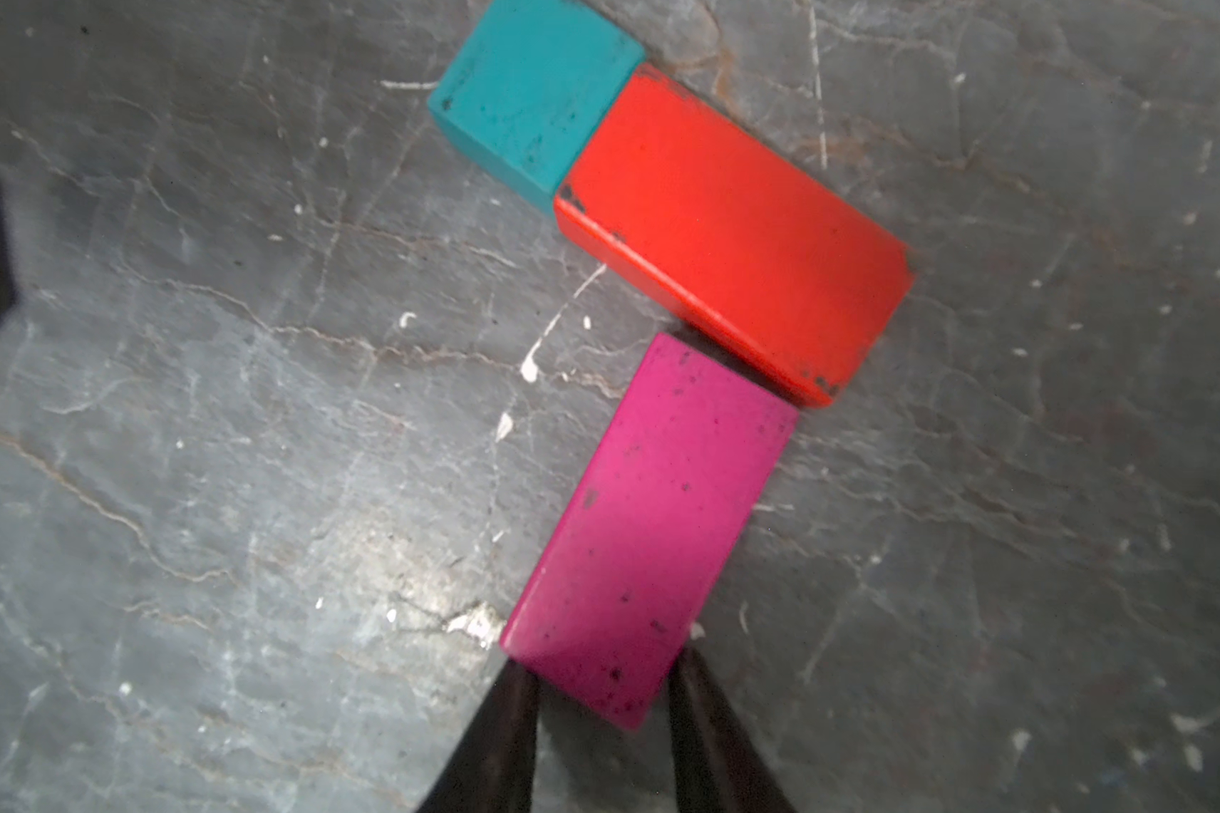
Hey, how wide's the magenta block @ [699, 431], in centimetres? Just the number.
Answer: 2.8
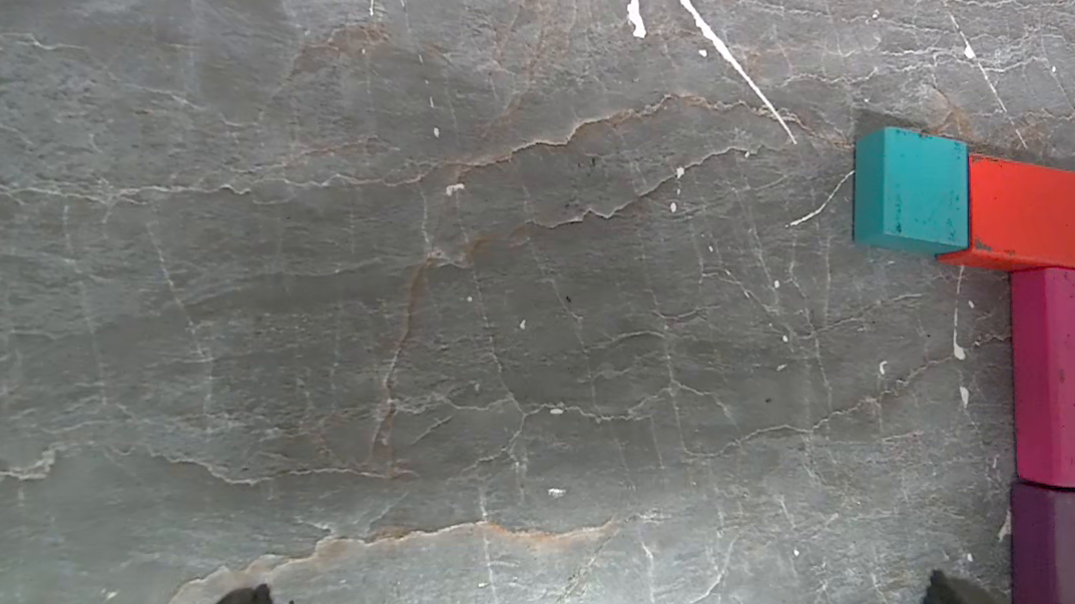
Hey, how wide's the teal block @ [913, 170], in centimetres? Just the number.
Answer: 3.3
